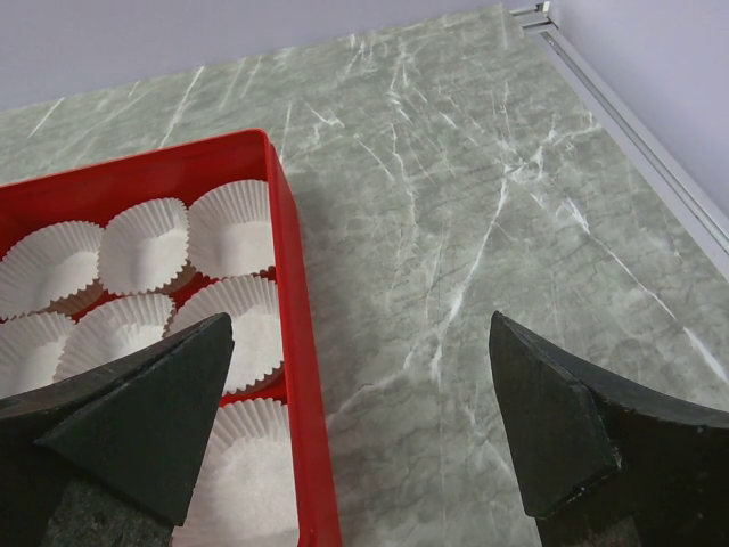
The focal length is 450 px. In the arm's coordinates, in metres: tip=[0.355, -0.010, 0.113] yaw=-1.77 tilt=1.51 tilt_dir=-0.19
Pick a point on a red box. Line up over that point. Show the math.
Red box: pixel (95, 193)
Going straight down, the gripper lands at: (392, 423)
Gap right in the picture ~ -0.198 m
Gap up in the picture ~ 0.148 m
Picture right, in the arm's axes = (cos(yaw), sin(yaw)) = (cos(-1.77), sin(-1.77)) = (-0.198, -0.980)
Picture up, in the arm's axes = (-sin(yaw), cos(yaw)) = (0.980, -0.198)
Move = gap right * picture right + gap up * picture up = -0.198 * (-0.198, -0.980) + 0.148 * (0.980, -0.198) = (0.184, 0.165) m
Target = tip + move = (0.355, -0.010) + (0.184, 0.165) = (0.539, 0.155) m
Length of the move = sqrt(0.184**2 + 0.165**2) = 0.247 m
Lined up before moving (within 0.02 m)? 0.247 >= 0.02, so no
